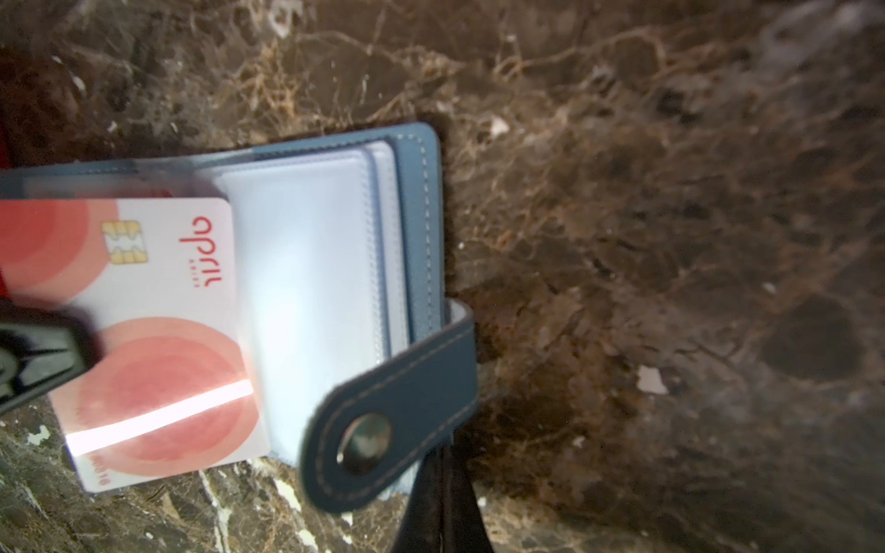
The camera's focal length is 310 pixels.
**Question:** How far is the white credit card at (158, 311) from the end of the gripper fingers?
Options: 3.7 inches | 1.9 inches
**Answer:** 3.7 inches

